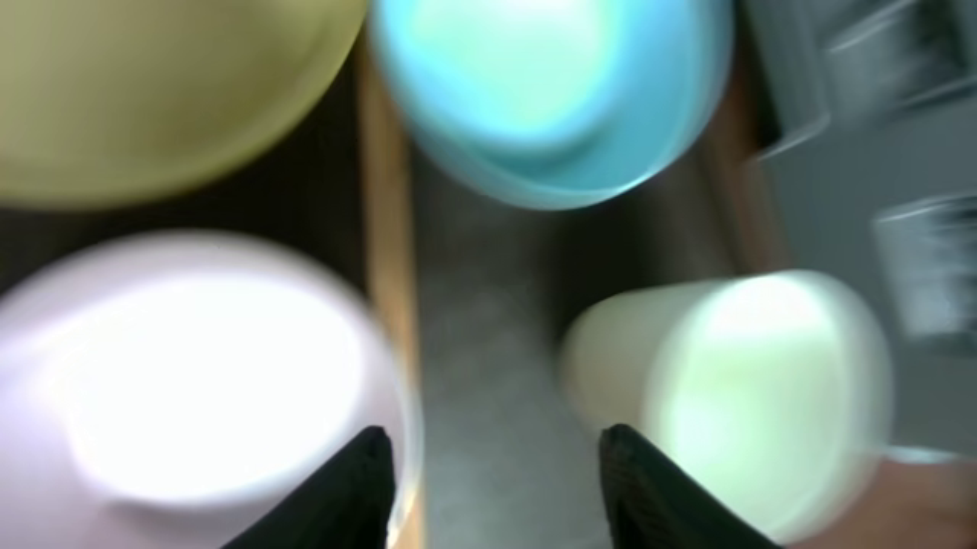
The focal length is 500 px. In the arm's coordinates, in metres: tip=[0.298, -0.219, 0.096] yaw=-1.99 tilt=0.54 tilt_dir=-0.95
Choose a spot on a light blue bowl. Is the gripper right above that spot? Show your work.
Light blue bowl: pixel (568, 176)
Spot straight below the gripper: (412, 361)
Offset right in the picture ~ 0.056 m
Offset up in the picture ~ 0.072 m
Picture right, in the arm's axes = (cos(yaw), sin(yaw)) = (cos(-1.99), sin(-1.99)) = (-0.407, -0.913)
Picture up, in the arm's axes = (-sin(yaw), cos(yaw)) = (0.913, -0.407)
Move = offset right * picture right + offset up * picture up = 0.056 * (-0.407, -0.913) + 0.072 * (0.913, -0.407) = (0.043, -0.080) m
Goal = tip + move = (0.298, -0.219) + (0.043, -0.080) = (0.341, -0.299) m
Distance to move = sqrt(0.043**2 + (-0.080)**2) = 0.091 m
Lined up (within 0.02 m)? 0.091 >= 0.02, so no
